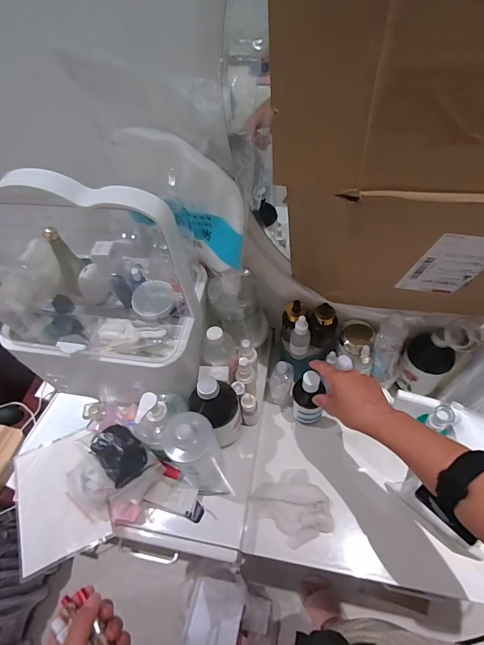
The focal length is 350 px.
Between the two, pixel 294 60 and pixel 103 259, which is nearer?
pixel 294 60

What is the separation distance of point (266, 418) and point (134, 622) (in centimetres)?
90.2

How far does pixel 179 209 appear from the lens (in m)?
0.483

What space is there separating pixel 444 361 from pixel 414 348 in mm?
50

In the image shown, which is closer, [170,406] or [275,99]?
[275,99]

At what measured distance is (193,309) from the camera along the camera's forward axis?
520mm

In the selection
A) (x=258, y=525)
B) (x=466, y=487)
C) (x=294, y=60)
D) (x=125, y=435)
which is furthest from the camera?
(x=258, y=525)

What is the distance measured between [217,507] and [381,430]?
0.292 meters

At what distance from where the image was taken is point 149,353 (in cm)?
52.8

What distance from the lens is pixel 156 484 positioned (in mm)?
556

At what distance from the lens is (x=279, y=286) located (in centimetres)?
61.1

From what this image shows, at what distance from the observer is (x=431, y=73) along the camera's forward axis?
0.249 m

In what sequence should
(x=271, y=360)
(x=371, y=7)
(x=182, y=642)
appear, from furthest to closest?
(x=182, y=642) > (x=271, y=360) > (x=371, y=7)

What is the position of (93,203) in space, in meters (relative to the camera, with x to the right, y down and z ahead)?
(-0.159, -0.127, 0.377)

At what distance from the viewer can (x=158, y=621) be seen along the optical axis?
1060 mm

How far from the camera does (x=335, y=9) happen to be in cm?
23.6

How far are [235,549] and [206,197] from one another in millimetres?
496

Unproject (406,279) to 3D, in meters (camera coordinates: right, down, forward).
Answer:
(0.212, -0.055, 0.455)

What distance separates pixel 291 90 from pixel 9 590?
1.390 meters

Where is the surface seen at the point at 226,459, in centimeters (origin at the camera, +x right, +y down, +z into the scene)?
(-2.5, 23.0, 59.2)

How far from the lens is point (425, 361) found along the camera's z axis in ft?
2.013

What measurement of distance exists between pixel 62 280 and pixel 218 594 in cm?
105.5

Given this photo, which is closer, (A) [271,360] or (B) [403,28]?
(B) [403,28]
